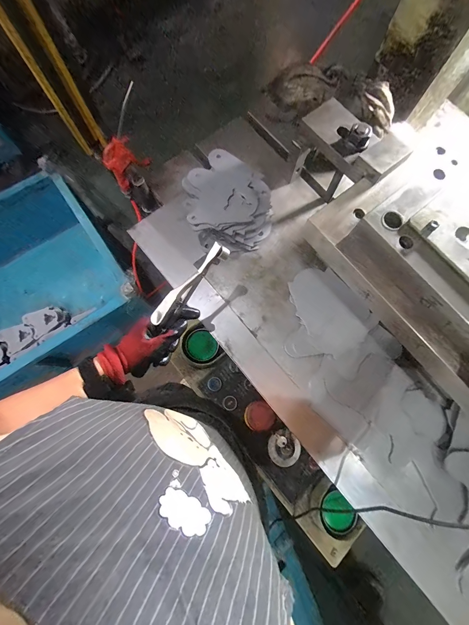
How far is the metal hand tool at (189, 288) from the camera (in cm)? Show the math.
Edges: (226, 247), (153, 327)
Actual span parallel to the image plane ≈ 16.7 cm
Apparent span = sqrt((226 - 153)^2 + (327 - 247)^2) = 108 px
Focal length ≈ 270 px
Depth = focal length * actual span / apparent span = 270 * 16.7 / 108 = 41.8 cm
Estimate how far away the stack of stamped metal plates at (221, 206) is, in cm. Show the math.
Edges: (226, 150), (226, 247)
Actual span parallel to the image plane ≈ 20.0 cm
Apparent span = 247 - 150 = 97 px
Depth = focal length * actual span / apparent span = 270 * 20.0 / 97 = 55.7 cm
